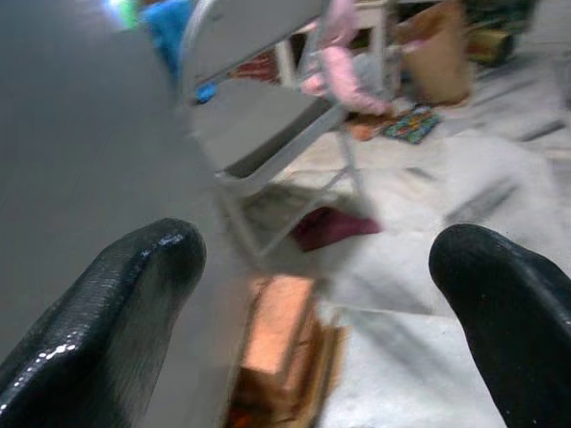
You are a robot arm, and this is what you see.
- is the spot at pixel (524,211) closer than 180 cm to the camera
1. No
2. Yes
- 2
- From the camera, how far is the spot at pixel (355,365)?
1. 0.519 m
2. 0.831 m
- 2
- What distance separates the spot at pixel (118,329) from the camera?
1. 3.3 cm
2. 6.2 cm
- 2
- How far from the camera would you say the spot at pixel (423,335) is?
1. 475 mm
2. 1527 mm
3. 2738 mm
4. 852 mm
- 4
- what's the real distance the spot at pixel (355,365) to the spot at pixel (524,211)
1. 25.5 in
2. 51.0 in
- 1
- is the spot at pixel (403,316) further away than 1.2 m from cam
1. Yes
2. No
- 2
